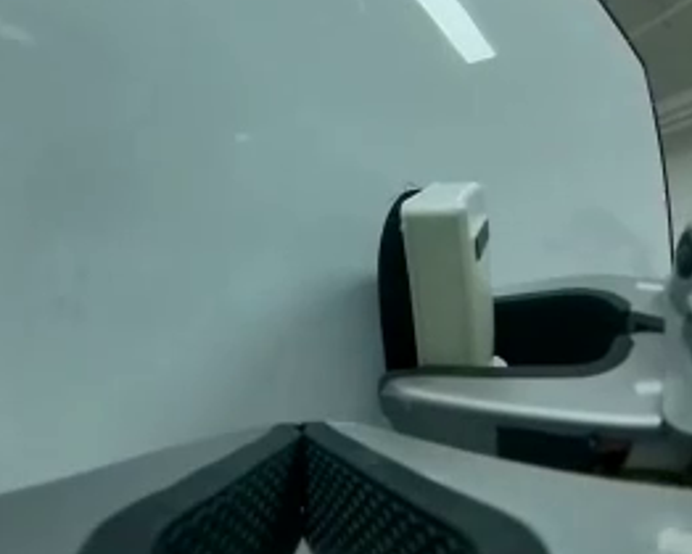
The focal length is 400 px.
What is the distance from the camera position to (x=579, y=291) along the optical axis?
17.7 centimetres

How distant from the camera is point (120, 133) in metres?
0.132

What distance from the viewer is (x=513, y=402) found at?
124 mm

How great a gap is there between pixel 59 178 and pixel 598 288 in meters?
0.232

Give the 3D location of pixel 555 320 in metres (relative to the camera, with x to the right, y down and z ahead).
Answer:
(0.099, 0.022, 0.183)

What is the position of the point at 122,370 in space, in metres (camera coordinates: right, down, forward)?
(-0.080, 0.037, 0.132)

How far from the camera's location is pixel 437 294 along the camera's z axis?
0.148 meters

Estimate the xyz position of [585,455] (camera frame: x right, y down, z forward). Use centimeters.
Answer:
(7.7, 5.8, 11.9)

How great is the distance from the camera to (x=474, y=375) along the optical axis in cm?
14.1

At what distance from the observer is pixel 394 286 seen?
162 mm

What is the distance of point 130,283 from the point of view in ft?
0.442

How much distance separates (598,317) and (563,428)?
0.253ft

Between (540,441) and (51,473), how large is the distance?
0.544ft

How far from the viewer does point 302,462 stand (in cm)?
10.3

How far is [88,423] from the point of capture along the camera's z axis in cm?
12.4

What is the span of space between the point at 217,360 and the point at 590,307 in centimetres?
16.3

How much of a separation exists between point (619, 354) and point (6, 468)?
218 mm

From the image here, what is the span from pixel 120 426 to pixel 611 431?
0.163 m
